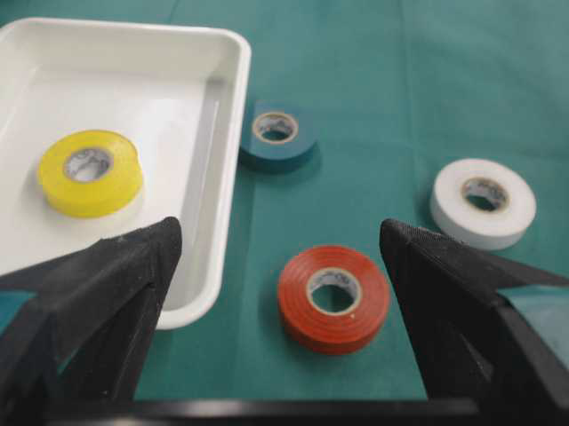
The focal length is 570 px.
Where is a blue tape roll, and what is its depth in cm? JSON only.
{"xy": [281, 142], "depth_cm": 45.7}
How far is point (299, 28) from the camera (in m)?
0.583
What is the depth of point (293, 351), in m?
0.368
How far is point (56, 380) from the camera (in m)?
0.095
